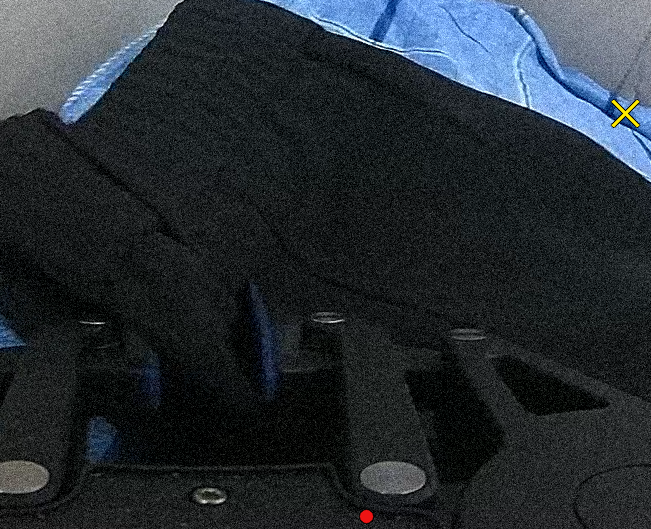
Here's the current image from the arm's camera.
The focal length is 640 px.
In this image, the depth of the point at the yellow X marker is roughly 46.0 cm.
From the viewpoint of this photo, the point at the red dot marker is 6.2 cm away.
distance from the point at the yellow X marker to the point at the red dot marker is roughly 48.1 cm
